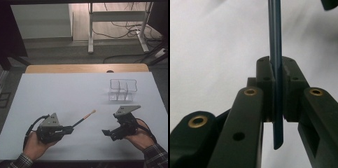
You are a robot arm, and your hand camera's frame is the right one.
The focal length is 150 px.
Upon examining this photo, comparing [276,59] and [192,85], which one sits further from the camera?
[192,85]

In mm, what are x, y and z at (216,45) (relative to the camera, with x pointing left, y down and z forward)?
(60, -62, 253)

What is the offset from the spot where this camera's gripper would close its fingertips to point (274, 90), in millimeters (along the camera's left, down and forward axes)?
(1, 9, -15)

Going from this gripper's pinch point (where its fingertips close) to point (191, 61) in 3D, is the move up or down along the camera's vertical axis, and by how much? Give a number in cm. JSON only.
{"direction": "up", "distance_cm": 2.9}

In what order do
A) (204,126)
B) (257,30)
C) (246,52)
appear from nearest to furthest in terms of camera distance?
(204,126) → (246,52) → (257,30)

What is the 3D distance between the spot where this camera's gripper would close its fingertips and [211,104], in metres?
0.120

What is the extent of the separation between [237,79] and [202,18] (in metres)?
0.147

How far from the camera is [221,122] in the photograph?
0.245 ft

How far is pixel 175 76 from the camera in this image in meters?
0.220

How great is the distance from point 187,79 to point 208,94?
1.48 inches

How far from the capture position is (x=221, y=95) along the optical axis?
208 mm

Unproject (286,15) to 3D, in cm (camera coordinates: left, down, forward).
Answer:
(-6.7, -13.9, 30.5)

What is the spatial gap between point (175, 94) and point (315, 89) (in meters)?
0.185

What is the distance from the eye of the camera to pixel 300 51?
25.8 centimetres

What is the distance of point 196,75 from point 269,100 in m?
0.161

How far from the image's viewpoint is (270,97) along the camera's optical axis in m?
0.090

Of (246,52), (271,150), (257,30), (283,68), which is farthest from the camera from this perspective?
(257,30)

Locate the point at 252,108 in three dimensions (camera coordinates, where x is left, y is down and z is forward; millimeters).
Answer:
(1, 11, 69)

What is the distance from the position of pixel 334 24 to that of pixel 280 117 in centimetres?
29.4

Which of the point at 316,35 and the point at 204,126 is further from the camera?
the point at 316,35

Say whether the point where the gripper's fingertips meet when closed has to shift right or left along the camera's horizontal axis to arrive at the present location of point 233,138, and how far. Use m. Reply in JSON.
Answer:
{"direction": "left", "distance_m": 0.021}

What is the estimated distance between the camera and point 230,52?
247 millimetres

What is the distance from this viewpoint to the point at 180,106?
198mm

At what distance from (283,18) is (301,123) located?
0.267m

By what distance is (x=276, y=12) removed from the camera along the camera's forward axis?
95 mm

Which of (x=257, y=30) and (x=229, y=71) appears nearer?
(x=229, y=71)

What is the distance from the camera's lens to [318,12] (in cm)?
31.9
